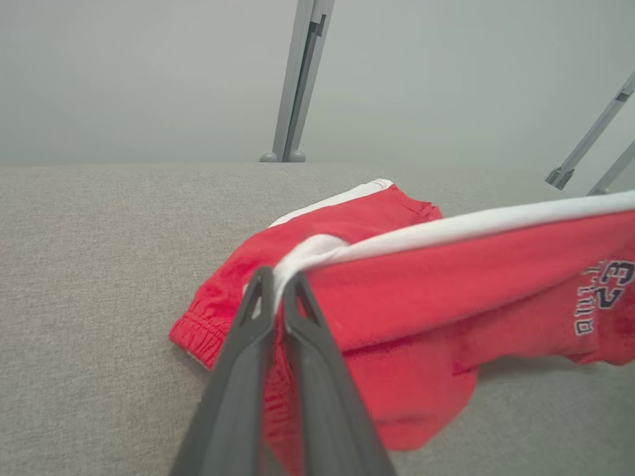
Q1. What is the depth value of pixel [170, 277]? Answer in cm.
A1. 22.5 centimetres

Q2. Can you tell if pixel [543, 227] is closer to the camera than pixel [130, 266]? True or false?
A2. true

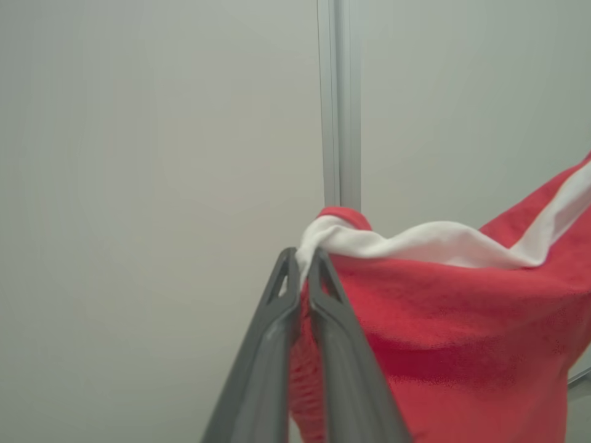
Q3. What is the depth value of pixel [208, 52]? Answer in cm.
A3. 39.3 centimetres

Q4. Can you tell if pixel [543, 84] is closer to the camera than pixel [84, 278]? True or false?
A4. false

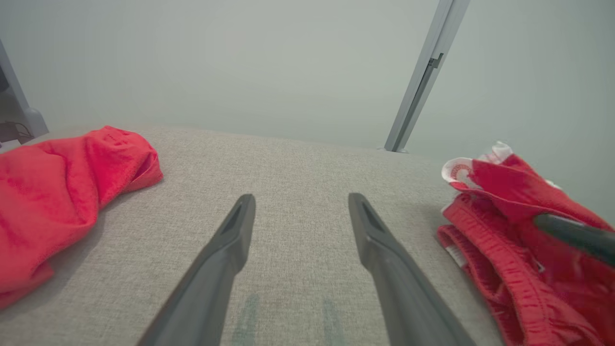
Q5. What is the depth value of pixel [143, 143]? Answer in cm.
A5. 22.9 centimetres

Q6. Can you tell if pixel [143, 145] is closer to the camera than pixel [335, 35]? True or false?
A6. true

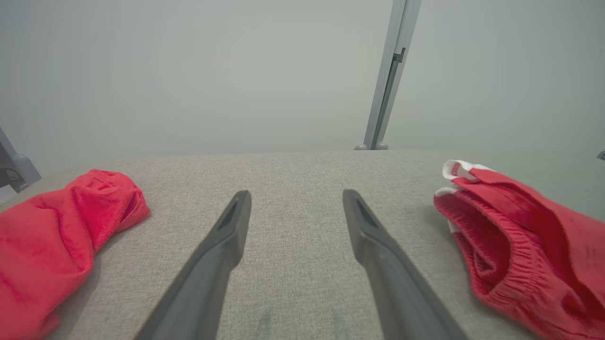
Q7. What is the depth value of pixel [175, 120]? Answer in cm.
A7. 59.5 centimetres

Q8. Can you tell if pixel [268, 227] is closer to the camera than pixel [549, 252]? True or false?
A8. false

